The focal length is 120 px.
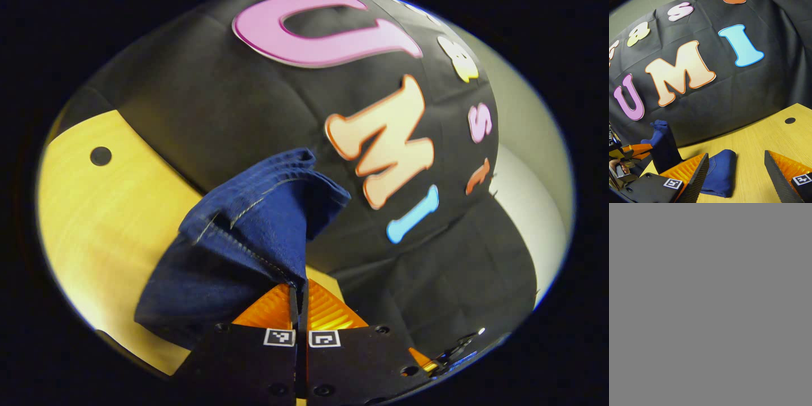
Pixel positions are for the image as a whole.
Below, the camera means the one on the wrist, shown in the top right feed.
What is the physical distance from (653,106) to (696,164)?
2.124 feet

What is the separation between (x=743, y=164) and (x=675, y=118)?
48.5cm

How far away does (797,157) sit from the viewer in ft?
0.809

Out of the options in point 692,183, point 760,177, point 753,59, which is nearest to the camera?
point 692,183

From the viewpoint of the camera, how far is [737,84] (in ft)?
1.910

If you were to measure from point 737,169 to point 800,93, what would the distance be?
2.056 ft

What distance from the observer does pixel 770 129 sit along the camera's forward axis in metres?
0.483

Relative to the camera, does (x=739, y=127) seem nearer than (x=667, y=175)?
No

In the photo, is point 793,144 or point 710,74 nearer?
point 793,144

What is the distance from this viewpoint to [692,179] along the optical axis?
8.2 centimetres

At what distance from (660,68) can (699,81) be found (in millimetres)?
271

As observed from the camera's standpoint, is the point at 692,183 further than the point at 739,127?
No

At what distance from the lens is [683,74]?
0.614m

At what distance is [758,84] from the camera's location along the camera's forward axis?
561 millimetres

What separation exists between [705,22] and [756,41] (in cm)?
35.7

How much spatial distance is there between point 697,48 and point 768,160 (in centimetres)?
66.8

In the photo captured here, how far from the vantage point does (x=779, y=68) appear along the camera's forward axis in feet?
1.723

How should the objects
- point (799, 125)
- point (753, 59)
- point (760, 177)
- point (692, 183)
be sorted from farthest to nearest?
point (753, 59) > point (799, 125) > point (760, 177) > point (692, 183)

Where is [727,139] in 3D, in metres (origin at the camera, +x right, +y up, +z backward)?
(0.091, -0.247, -0.601)

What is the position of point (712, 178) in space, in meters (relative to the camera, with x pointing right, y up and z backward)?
(-0.010, -0.295, -0.301)

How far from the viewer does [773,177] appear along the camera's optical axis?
0.266 ft

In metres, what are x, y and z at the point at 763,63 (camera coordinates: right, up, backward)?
(0.275, 0.240, -0.531)

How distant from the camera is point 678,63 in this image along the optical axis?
0.609 meters
